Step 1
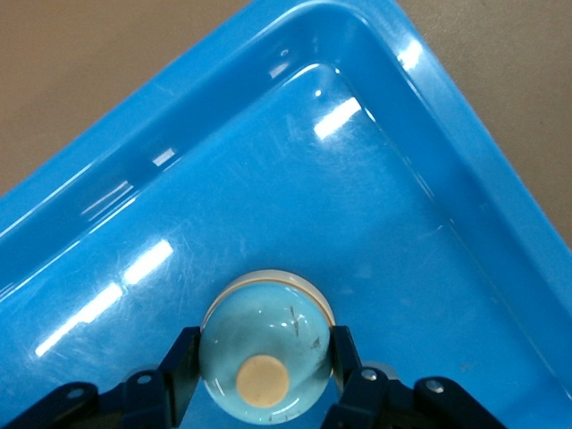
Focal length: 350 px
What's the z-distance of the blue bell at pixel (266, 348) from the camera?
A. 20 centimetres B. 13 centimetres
B
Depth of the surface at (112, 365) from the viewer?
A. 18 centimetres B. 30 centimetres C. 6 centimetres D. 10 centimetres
A
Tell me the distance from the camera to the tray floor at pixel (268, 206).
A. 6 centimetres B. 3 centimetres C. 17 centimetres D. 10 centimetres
C
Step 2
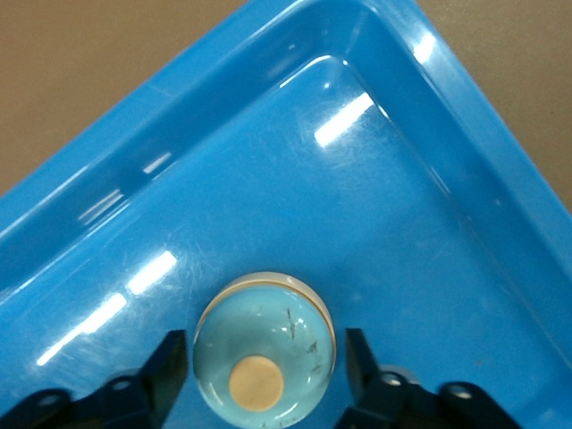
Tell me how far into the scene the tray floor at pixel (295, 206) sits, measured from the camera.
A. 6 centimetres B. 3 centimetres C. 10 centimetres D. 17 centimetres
D
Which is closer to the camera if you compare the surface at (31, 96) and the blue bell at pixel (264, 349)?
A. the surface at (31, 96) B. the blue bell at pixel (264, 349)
B
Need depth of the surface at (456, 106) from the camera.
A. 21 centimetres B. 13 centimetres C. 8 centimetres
B
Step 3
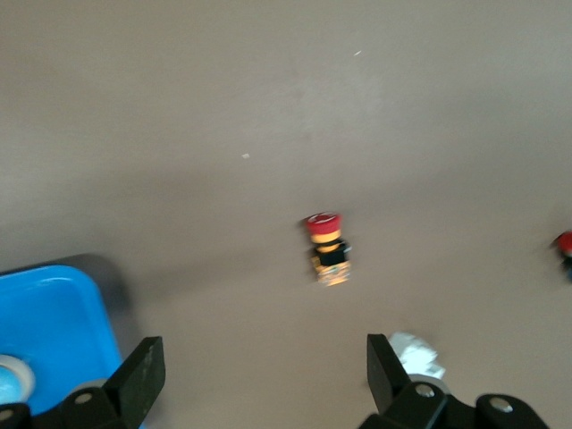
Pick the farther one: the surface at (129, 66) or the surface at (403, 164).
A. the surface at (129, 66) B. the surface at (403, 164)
B
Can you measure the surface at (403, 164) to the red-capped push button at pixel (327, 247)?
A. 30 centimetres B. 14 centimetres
B
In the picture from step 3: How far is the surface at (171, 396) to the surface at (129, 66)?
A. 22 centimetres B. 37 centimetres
B
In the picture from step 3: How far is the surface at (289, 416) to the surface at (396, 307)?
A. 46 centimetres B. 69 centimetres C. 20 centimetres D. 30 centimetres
C
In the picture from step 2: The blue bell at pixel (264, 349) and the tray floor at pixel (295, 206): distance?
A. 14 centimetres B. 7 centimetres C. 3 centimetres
B
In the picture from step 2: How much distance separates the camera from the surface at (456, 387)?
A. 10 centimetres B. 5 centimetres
A
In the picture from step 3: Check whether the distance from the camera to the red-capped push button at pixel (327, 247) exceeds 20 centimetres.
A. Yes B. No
A
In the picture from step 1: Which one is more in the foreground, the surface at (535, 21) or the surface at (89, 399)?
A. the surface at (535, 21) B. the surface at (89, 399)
B
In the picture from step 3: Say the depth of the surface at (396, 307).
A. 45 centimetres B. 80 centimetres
A
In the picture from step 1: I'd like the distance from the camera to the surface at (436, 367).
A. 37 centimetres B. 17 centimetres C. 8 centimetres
B
